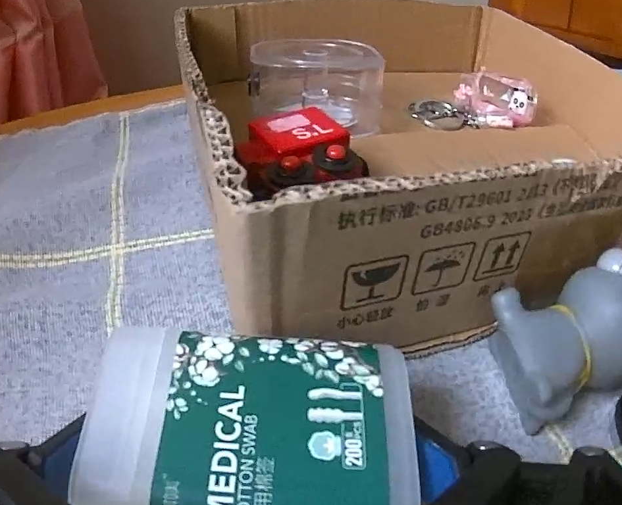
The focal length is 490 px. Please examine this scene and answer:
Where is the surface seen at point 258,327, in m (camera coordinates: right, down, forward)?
(-0.015, 0.022, 0.143)

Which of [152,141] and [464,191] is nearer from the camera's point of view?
[464,191]

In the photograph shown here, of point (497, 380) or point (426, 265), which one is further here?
point (497, 380)

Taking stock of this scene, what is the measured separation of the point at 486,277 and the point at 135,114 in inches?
10.27

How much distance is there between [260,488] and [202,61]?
0.969 feet

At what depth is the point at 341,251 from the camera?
131mm

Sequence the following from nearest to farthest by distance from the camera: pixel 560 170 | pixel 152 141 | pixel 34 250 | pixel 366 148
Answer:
pixel 560 170
pixel 34 250
pixel 366 148
pixel 152 141

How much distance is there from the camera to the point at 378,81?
0.258 metres

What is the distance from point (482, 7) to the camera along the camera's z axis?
356mm

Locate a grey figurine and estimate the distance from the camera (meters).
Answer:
[580, 340], 0.146 meters

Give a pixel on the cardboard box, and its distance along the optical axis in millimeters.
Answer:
(455, 229), 139 millimeters

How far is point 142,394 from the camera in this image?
10.6cm

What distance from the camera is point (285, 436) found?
0.341ft

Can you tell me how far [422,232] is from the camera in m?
0.136

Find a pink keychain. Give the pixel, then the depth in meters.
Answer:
(497,104), 0.287 meters

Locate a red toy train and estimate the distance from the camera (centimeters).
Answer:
(300, 153), 20.0 centimeters

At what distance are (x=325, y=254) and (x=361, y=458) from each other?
5.3 centimetres

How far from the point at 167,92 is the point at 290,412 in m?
0.306

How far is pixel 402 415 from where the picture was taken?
0.372 ft

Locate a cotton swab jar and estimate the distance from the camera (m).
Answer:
[257, 439], 0.102 m

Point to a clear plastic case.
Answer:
(320,84)

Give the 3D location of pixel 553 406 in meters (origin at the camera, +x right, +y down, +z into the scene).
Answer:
(0.081, 0.048, 0.141)

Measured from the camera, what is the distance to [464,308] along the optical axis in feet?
0.554
